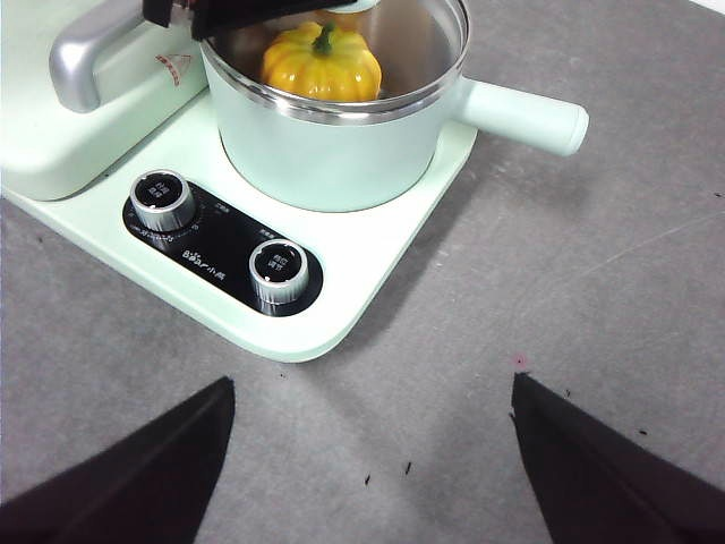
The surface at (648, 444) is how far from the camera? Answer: 0.341 metres.
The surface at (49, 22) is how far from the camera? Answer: 0.343 metres.
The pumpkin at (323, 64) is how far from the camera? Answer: 0.330 metres.
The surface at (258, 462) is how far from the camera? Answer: 0.307 metres.
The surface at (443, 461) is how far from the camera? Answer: 0.320 metres.
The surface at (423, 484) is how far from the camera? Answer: 0.312 metres.
